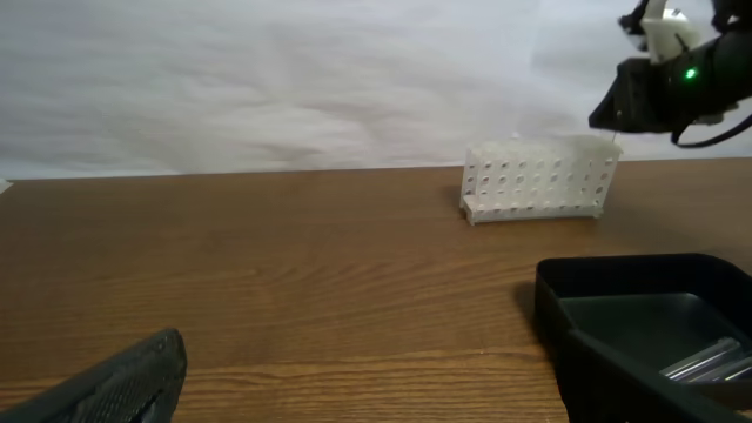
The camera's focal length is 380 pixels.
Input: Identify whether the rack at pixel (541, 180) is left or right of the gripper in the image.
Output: right
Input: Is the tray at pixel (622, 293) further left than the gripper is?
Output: no
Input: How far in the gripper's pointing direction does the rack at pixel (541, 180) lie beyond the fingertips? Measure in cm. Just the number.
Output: 36.8
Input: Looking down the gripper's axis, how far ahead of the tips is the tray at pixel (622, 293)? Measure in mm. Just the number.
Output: 225
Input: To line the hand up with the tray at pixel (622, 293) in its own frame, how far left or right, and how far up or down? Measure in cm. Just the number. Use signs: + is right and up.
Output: [23.6, -15.4]
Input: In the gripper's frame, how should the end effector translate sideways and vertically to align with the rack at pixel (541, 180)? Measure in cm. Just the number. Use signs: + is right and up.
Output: [20.1, -9.6]
